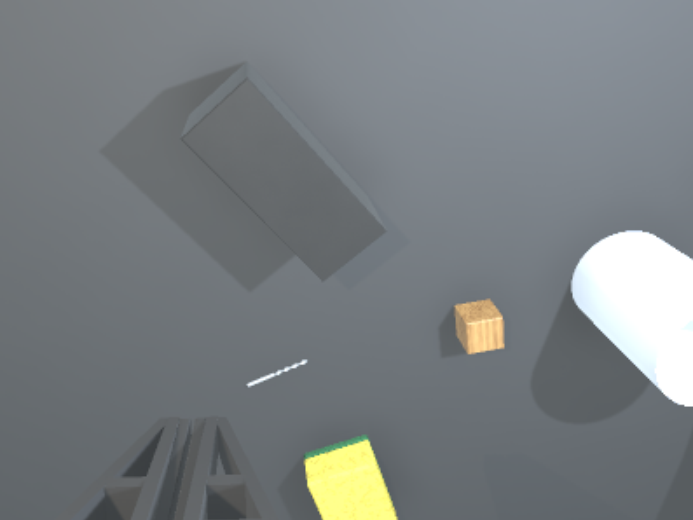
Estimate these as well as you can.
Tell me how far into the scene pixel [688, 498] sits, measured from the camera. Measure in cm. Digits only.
64.7

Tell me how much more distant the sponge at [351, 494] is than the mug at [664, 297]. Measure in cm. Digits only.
10.5

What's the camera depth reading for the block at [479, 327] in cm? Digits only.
47.9

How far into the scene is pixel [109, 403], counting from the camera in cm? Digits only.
49.3

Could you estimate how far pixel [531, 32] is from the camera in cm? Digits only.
41.0

